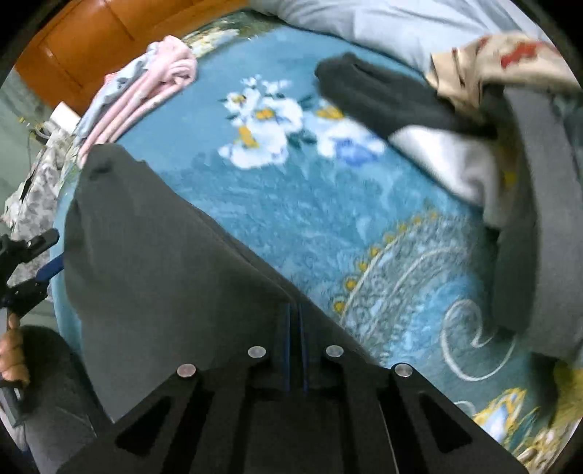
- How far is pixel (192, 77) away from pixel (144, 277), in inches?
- 14.0 inches
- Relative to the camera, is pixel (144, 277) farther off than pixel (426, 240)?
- Yes
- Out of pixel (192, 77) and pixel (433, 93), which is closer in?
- Pixel (433, 93)
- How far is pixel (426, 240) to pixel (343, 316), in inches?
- 3.2 inches
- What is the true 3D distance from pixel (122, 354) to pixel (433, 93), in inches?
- 16.4 inches
